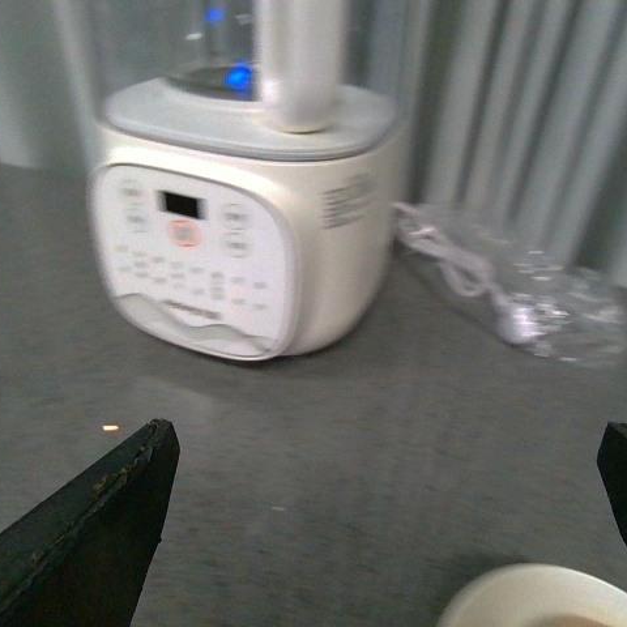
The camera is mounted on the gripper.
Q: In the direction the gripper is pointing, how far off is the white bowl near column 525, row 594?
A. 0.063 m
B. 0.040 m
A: A
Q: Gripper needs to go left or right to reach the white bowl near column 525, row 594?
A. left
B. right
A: B
